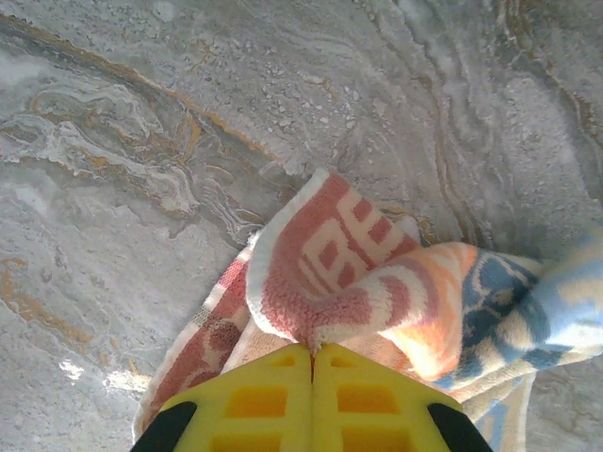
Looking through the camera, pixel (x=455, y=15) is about 22 centimeters away.
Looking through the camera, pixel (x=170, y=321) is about 20 centimeters away.
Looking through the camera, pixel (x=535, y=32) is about 24 centimeters away.
